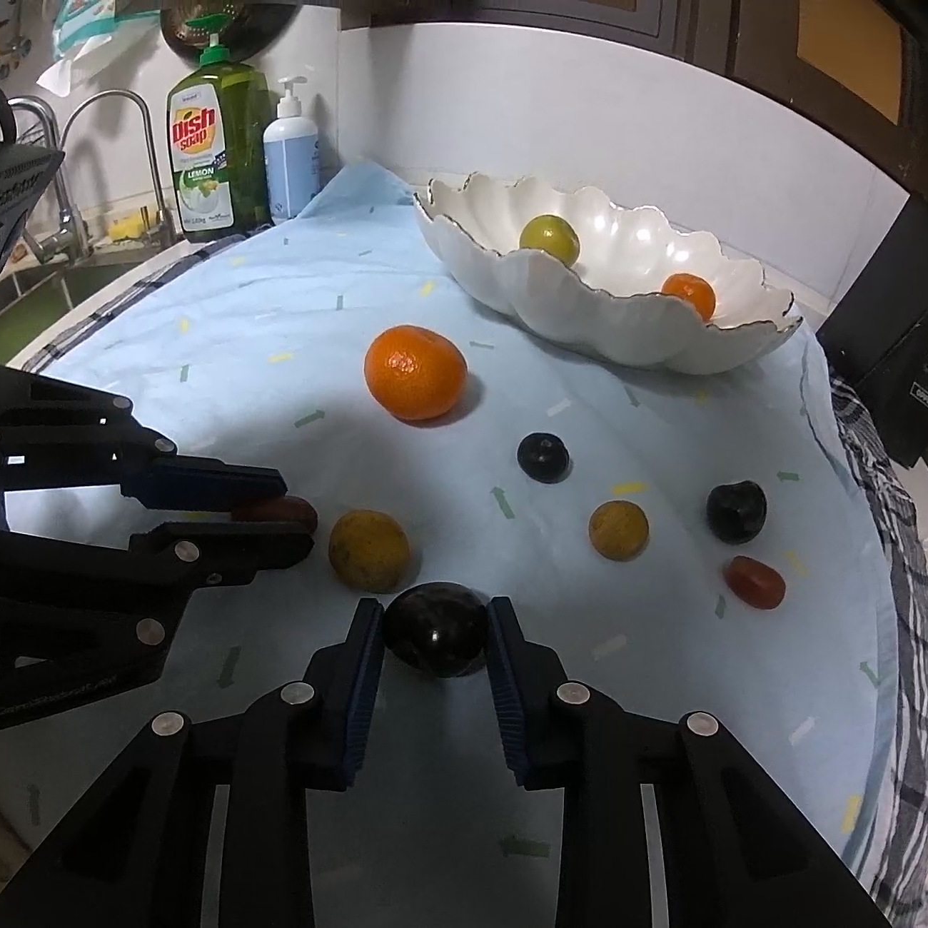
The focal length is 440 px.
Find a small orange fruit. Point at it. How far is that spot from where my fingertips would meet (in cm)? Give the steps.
Where the fingertips would meet: pixel (437, 613), depth ≈ 12.9 cm
Small orange fruit: pixel (413, 372), depth ≈ 17.7 cm
Ahead = object depth - fingertip depth = 17.7 - 12.9 = 4.8 cm
Right of the fingertips ≈ -0.9 cm
Down from the fingertips ≈ -8.6 cm
Total distance = √(ahead² + right² + down²) = √(4.8² + (-0.9)² + (-8.6)²) = 9.9 cm
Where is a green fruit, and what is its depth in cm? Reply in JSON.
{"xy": [548, 233], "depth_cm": 28.1}
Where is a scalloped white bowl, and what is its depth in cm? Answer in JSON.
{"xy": [604, 308], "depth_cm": 18.2}
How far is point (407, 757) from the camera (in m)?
0.106
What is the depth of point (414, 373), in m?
0.177
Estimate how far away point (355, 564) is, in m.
0.133
